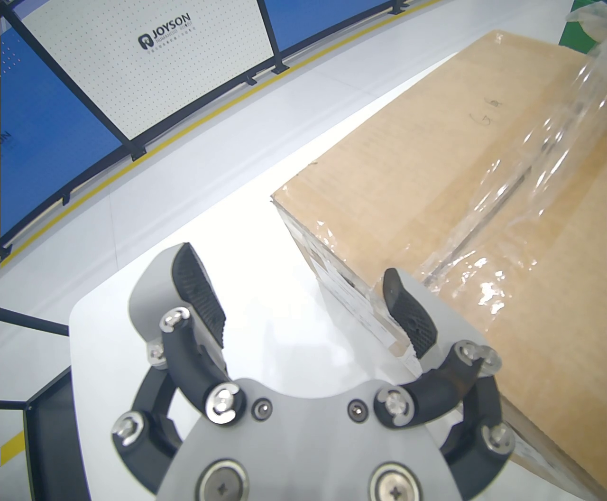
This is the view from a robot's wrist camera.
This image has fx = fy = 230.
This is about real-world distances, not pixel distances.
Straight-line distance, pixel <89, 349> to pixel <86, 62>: 2.12 meters.
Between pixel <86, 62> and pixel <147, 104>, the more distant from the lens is pixel <147, 104>.
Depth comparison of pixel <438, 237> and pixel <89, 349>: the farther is pixel <89, 349>.
